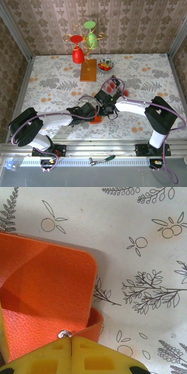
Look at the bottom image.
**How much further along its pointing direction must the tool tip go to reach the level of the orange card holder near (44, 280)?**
around 2.5 cm

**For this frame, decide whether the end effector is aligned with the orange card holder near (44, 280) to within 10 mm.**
nope

